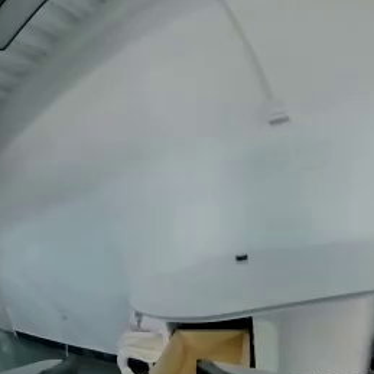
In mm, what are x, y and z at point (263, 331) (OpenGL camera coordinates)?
(232, -375, -516)

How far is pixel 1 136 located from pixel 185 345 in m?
2.542

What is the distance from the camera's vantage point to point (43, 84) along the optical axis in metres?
1.596

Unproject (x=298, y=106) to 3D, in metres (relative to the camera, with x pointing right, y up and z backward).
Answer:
(0.484, 0.362, -0.967)

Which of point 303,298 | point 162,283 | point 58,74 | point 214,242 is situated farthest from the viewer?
point 58,74

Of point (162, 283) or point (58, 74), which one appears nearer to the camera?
point (162, 283)

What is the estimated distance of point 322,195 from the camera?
0.902m

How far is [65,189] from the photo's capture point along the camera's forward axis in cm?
140.6

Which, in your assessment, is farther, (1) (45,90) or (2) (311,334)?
(1) (45,90)

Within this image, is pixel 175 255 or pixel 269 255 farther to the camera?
pixel 175 255

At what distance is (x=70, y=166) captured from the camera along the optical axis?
1403mm

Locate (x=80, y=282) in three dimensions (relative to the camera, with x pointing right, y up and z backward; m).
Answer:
(-0.752, -0.661, -1.314)

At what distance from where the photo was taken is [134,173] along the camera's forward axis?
1212mm

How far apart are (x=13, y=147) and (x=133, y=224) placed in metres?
1.563

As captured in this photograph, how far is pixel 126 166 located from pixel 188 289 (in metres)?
0.834

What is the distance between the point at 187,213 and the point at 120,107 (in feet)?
2.437

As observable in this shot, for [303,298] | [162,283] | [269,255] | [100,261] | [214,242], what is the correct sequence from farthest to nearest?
1. [100,261]
2. [214,242]
3. [269,255]
4. [162,283]
5. [303,298]

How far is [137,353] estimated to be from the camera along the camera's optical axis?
814mm

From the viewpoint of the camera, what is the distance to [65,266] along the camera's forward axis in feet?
4.503

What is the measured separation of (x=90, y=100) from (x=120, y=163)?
1.743ft

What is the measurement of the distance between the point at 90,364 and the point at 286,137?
188.0 cm

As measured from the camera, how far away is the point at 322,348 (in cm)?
78.4

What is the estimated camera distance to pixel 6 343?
5.023 feet
